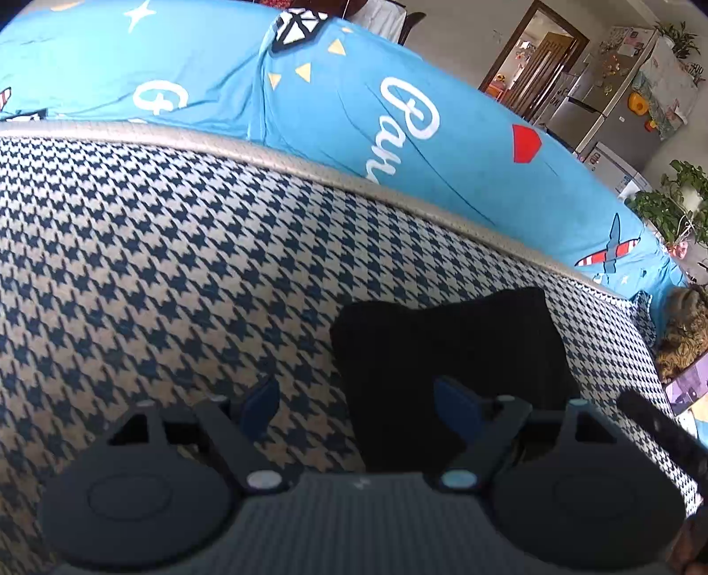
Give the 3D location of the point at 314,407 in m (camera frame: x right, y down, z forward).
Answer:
(-0.029, 0.065, 0.201)

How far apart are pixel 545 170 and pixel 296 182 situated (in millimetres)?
355

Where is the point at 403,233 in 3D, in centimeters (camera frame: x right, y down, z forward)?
(4.5, -7.6, 34.4)

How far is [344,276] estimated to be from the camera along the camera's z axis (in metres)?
0.274

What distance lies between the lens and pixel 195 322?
198 mm

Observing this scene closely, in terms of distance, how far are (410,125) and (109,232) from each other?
1.096 feet

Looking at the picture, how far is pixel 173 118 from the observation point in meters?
0.290

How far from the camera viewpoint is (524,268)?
43.2 centimetres

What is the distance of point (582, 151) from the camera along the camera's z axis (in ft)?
5.567

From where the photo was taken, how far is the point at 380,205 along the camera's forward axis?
0.364 metres

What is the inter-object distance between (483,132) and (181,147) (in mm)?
365

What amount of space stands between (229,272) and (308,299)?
2.47 inches

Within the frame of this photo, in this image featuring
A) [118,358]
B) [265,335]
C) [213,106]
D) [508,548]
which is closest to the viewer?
[508,548]

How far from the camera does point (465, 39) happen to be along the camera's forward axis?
276.0cm

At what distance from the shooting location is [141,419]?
0.077m

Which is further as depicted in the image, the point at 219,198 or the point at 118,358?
the point at 219,198

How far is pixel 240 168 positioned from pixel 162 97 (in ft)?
0.472

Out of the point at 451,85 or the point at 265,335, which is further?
the point at 451,85

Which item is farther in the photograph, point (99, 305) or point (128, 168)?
point (128, 168)

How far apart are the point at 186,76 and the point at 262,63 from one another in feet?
0.296

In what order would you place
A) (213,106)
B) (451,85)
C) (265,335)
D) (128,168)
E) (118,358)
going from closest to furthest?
(118,358) → (265,335) → (128,168) → (213,106) → (451,85)

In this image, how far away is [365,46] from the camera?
29.1 cm

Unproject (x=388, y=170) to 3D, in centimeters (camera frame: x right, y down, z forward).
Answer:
(3.3, -16.4, 37.7)
